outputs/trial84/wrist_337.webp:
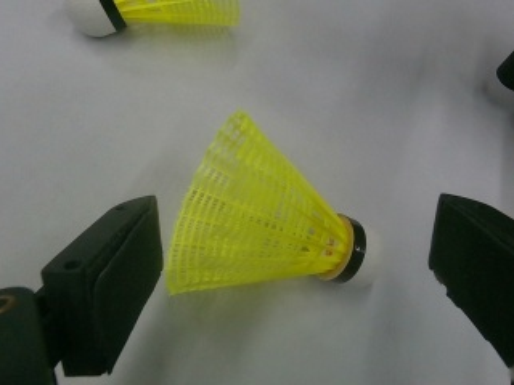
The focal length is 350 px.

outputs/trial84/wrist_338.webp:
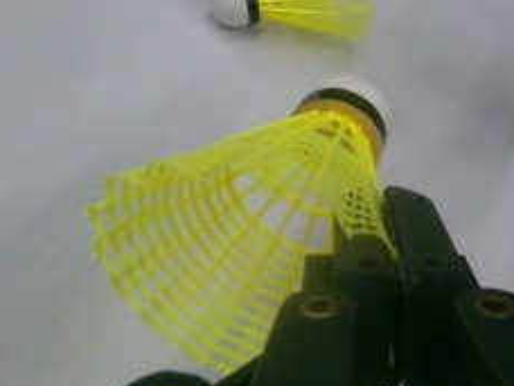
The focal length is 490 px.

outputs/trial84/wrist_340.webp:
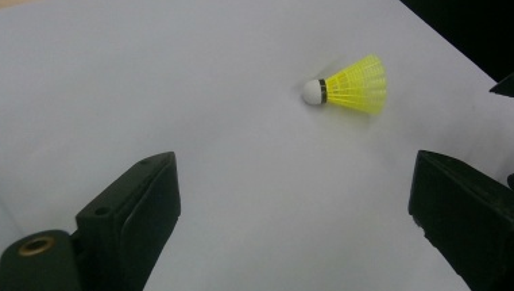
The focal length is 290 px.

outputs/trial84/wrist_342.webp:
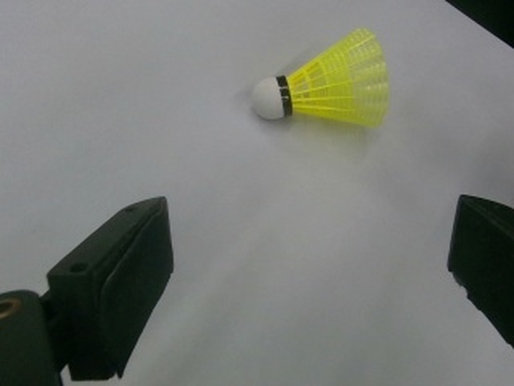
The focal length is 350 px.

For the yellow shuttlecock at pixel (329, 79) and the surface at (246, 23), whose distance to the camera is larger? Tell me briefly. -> The surface at (246, 23) is the more distant one.
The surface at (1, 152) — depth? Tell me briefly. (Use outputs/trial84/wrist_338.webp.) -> Close to 20.6 centimetres.
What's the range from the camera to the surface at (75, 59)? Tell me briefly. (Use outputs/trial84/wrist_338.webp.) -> The camera is 23.6 centimetres from the surface at (75, 59).
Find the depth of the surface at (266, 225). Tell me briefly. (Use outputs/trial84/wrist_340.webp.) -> Roughly 25.6 centimetres from the viewpoint.
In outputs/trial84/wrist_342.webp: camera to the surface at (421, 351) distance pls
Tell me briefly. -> Approximately 18.7 centimetres.
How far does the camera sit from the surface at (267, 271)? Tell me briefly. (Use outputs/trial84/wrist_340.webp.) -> About 23.9 centimetres.
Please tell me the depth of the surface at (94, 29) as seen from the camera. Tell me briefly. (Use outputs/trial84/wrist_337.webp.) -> Around 17.5 centimetres.
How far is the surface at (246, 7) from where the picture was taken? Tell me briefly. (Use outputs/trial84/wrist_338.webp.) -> It's 25.6 centimetres away.
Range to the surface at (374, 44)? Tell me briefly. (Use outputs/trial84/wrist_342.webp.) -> Around 20.2 centimetres.
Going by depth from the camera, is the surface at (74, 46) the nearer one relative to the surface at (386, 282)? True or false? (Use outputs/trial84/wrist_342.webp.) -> false
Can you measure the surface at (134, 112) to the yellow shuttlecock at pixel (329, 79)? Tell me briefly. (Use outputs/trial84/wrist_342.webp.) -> Roughly 12.3 centimetres.
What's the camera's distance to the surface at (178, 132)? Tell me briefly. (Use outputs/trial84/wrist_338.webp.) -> Close to 23.2 centimetres.
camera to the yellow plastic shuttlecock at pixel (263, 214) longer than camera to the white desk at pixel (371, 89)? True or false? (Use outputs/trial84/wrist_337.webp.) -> false
